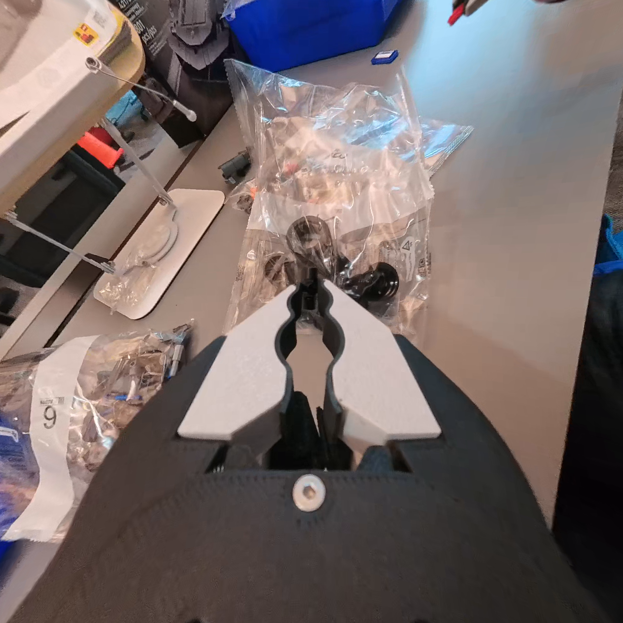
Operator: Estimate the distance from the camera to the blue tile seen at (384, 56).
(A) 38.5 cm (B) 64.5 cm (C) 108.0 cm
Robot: A
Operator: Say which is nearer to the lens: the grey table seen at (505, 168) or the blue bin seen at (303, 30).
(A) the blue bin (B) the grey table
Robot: B
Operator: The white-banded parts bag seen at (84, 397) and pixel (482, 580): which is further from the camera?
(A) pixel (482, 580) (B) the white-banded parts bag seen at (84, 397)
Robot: B
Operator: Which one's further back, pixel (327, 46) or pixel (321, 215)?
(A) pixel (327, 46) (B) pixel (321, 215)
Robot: A
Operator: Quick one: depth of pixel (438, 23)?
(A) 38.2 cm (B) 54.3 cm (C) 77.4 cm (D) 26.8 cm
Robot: A
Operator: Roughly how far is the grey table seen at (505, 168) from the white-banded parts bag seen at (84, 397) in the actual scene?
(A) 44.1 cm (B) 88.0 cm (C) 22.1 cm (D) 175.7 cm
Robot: A
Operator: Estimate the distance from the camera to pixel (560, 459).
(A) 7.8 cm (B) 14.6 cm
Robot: B
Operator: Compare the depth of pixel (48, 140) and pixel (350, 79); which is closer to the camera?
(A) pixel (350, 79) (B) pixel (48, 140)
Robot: B
